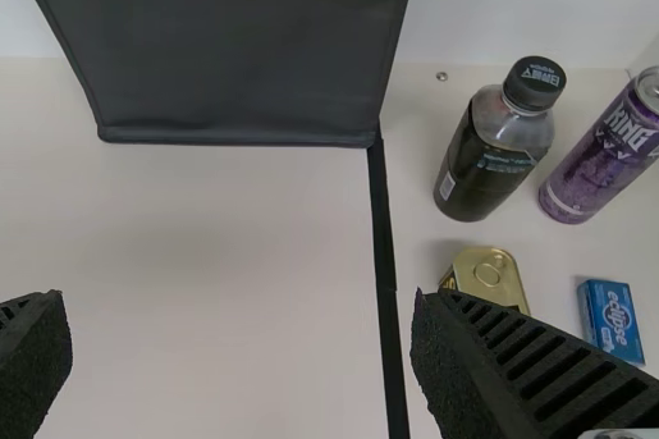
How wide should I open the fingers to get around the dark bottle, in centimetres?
~7.1 cm.

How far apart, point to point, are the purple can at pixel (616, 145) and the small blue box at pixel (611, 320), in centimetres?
~15.3 cm.

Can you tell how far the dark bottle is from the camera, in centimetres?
~39.9 cm.

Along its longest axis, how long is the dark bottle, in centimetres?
~16.2 cm.

